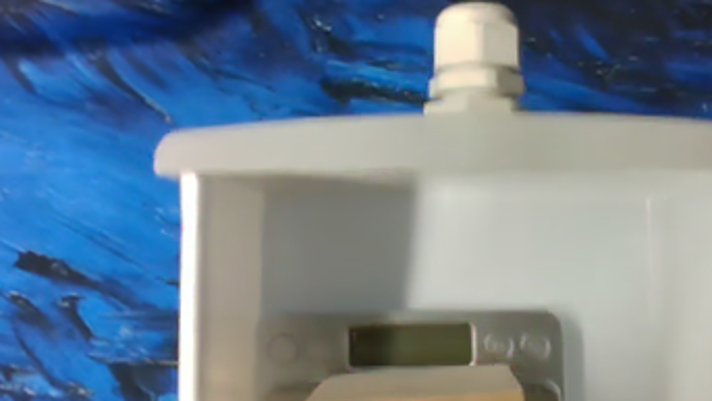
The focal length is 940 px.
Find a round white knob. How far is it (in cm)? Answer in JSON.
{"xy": [476, 65], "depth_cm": 26.8}
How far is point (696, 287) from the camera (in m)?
0.282
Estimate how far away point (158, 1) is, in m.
0.428
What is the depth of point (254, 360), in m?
0.306
